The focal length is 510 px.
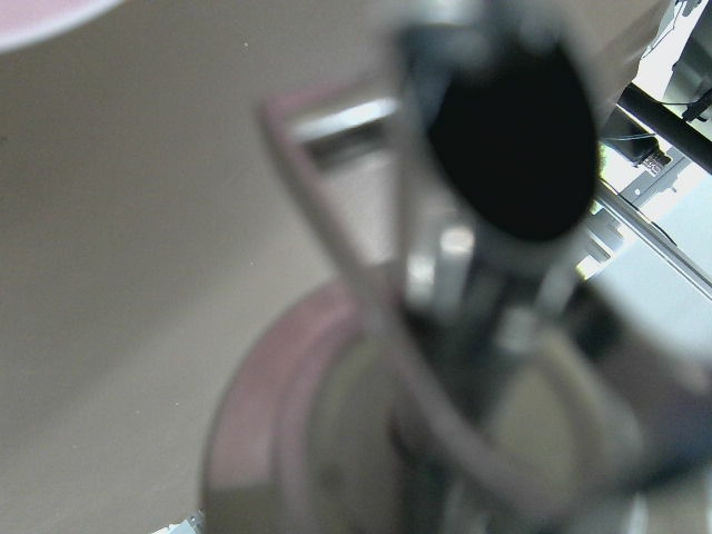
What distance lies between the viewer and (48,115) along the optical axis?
202mm

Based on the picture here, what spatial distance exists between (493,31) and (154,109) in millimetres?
151

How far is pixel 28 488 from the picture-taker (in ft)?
1.49

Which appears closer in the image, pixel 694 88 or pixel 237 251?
pixel 237 251

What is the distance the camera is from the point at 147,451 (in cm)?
60.0

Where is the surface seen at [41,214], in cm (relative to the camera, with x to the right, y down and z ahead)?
(-14.5, -2.4, 23.6)

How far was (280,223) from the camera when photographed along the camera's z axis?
1.308 ft

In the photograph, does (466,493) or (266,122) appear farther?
(266,122)

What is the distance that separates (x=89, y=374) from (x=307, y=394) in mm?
234

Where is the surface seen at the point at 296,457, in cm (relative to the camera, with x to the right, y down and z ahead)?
(-2.5, 7.8, 20.8)

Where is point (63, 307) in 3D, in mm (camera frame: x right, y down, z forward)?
(-171, 25, 299)

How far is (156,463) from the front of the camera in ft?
2.18

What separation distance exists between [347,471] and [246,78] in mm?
191

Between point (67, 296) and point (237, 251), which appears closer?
point (67, 296)

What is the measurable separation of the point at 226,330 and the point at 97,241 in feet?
0.74

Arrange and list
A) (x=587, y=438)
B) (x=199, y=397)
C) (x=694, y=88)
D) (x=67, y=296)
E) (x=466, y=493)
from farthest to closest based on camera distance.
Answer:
(x=694, y=88) > (x=199, y=397) > (x=67, y=296) > (x=587, y=438) > (x=466, y=493)

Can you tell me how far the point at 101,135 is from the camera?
22.6 cm

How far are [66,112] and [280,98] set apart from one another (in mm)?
115

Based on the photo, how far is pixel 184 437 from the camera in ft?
2.16

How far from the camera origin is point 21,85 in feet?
0.61

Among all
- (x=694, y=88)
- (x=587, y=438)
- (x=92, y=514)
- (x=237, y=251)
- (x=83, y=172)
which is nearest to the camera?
(x=587, y=438)

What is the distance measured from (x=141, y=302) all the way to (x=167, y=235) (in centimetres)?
6.5

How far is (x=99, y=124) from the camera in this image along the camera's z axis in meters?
0.22
